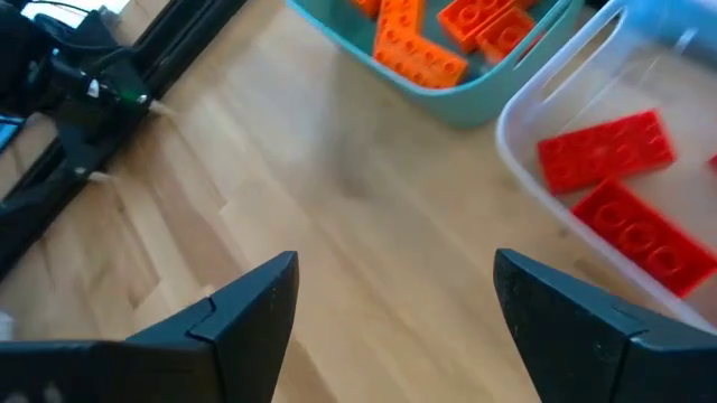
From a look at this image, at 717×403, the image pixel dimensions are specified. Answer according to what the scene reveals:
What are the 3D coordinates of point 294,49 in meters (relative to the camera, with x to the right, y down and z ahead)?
(-0.069, -0.147, 0.348)

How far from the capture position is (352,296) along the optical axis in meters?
0.269

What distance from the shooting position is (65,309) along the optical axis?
385 millimetres

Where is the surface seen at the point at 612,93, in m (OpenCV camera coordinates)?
(0.159, -0.071, 0.233)

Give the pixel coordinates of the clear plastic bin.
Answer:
[518,116]

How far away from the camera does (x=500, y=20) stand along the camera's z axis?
250 mm

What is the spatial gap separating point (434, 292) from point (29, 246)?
0.492 m

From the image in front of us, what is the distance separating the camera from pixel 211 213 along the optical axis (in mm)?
340

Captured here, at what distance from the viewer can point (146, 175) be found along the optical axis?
387 mm

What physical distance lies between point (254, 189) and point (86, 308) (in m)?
0.231

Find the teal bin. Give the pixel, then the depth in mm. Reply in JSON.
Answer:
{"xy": [454, 103], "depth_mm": 207}

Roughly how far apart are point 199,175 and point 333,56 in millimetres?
173

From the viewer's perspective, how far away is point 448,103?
0.207 m

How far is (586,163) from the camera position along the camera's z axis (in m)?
0.207

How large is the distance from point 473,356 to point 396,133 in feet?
0.551

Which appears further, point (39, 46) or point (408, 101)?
point (39, 46)

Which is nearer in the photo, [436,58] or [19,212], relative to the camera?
[436,58]

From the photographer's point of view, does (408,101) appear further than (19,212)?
No

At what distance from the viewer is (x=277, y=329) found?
87mm
